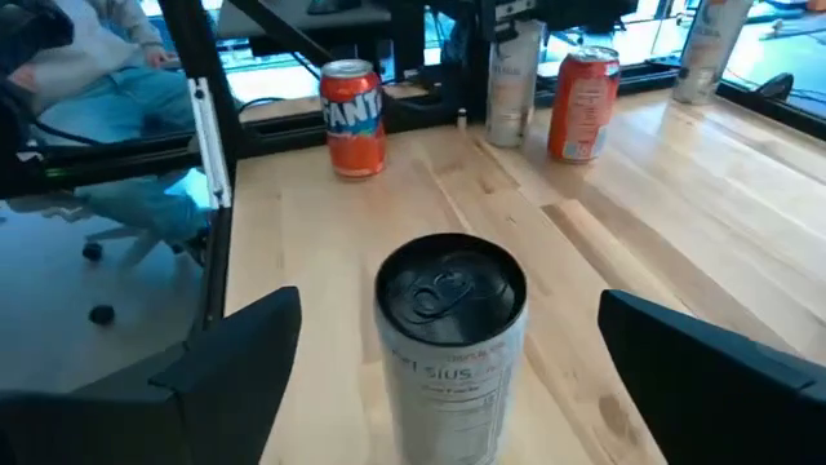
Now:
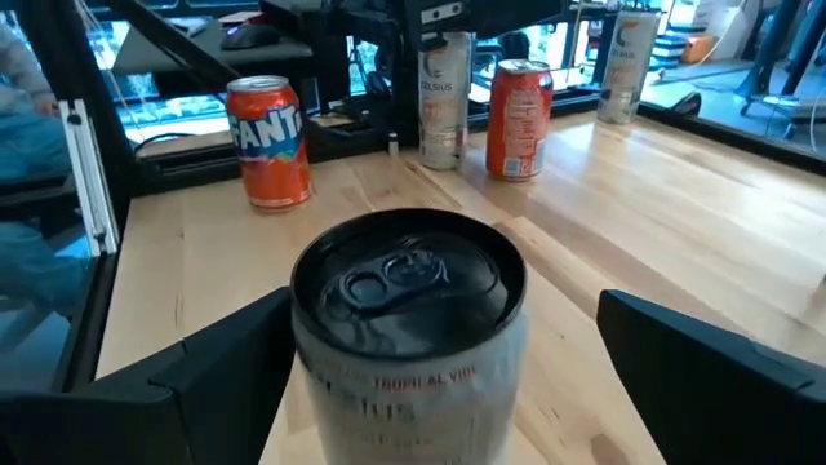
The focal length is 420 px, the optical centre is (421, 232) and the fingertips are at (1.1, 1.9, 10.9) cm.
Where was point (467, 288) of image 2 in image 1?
[487, 292]
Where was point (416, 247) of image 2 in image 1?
[455, 263]
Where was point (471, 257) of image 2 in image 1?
[490, 268]
